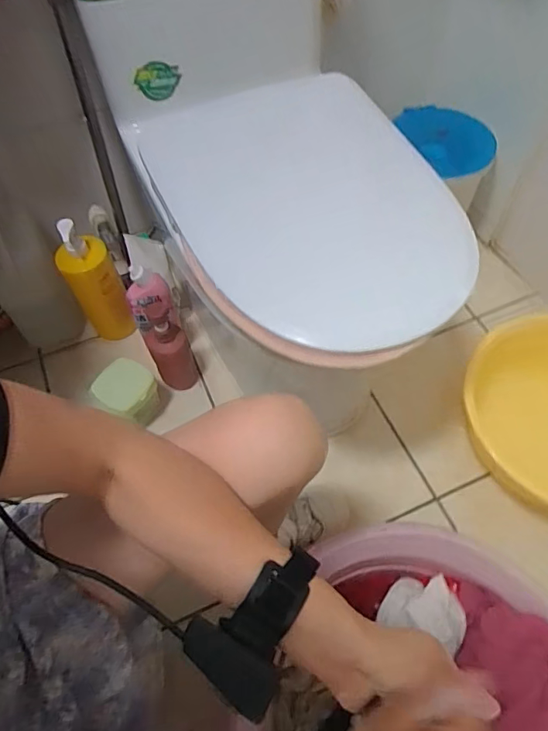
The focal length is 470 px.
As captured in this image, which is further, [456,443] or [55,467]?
[456,443]

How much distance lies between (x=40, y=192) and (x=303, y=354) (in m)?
0.750

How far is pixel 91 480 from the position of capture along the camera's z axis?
31.8 cm

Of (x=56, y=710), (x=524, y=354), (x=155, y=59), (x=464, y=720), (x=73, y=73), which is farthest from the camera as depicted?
(x=524, y=354)

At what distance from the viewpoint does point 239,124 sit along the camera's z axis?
2.457 feet

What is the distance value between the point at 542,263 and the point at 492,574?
0.732 m

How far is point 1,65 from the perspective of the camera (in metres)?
0.802

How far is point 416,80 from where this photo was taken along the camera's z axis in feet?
3.357

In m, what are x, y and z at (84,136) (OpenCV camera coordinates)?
(-0.357, -0.431, 0.891)

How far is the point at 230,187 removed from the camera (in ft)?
2.690

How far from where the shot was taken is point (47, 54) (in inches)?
31.00

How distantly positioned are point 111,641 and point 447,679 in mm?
287

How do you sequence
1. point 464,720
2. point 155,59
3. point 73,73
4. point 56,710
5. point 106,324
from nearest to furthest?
point 464,720 → point 56,710 → point 155,59 → point 73,73 → point 106,324

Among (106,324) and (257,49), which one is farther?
(106,324)

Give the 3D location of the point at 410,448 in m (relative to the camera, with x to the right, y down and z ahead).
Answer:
(0.261, 0.159, 0.903)

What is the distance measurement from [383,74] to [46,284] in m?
0.841

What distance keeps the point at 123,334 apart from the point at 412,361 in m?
0.634

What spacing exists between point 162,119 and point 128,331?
441 millimetres

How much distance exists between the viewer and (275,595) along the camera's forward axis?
0.315 metres

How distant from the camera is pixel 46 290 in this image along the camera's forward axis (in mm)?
945

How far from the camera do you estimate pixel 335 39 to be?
98.9 cm

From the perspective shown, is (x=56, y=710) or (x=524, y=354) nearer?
(x=56, y=710)

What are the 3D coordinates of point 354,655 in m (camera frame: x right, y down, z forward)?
(0.052, 0.189, 0.308)
